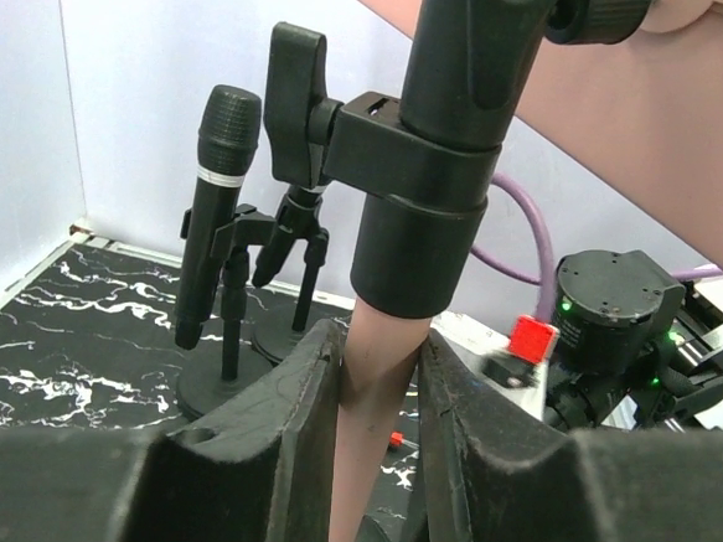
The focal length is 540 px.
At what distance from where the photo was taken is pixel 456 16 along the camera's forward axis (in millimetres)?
89

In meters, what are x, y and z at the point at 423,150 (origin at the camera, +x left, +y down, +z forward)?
(-0.012, -0.022, 0.100)

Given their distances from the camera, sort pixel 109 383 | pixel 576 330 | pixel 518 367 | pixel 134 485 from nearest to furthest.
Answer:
pixel 134 485 → pixel 518 367 → pixel 576 330 → pixel 109 383

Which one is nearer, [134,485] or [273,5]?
[134,485]

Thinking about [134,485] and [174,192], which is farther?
[174,192]

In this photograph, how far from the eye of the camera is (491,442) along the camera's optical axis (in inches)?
2.69

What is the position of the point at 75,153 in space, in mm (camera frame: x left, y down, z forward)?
(396, -163, 757)

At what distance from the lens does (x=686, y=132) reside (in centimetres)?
11.0

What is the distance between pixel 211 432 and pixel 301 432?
0.51 inches

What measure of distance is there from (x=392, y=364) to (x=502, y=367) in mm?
133

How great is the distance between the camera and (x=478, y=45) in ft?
0.287

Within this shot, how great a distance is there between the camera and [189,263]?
453 millimetres

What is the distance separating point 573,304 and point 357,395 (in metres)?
0.191

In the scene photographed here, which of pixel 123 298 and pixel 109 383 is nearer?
pixel 109 383

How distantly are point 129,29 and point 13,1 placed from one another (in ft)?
0.383

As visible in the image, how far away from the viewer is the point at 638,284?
0.290m

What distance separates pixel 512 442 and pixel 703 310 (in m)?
0.343

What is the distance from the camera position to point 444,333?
0.829 ft

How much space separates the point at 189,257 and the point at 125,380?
0.717 feet

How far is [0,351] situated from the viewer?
1.936 feet

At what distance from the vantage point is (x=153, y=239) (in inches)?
32.37

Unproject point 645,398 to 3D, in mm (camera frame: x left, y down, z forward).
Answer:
(-186, 83, 340)

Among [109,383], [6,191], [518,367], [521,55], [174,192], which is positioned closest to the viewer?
[521,55]
